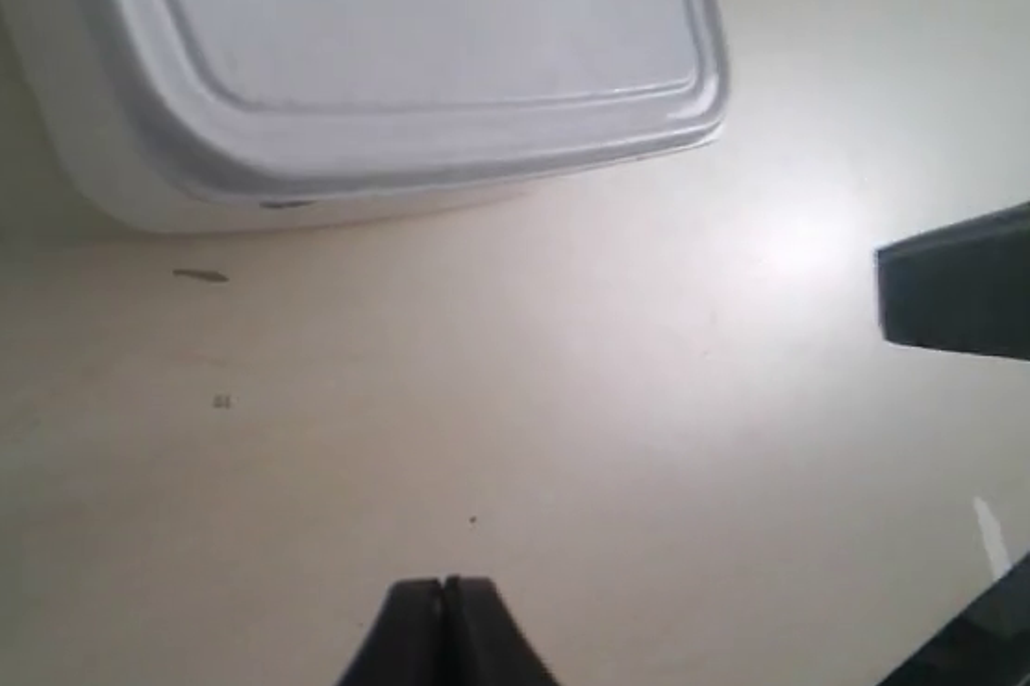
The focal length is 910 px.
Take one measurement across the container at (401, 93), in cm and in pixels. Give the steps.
Real size ≈ 18.2 cm
Edges: (43, 117), (723, 117)
Size in pixels = 723 - 43 = 680 px
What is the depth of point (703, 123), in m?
0.26
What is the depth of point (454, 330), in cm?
27.5
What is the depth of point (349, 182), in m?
0.18
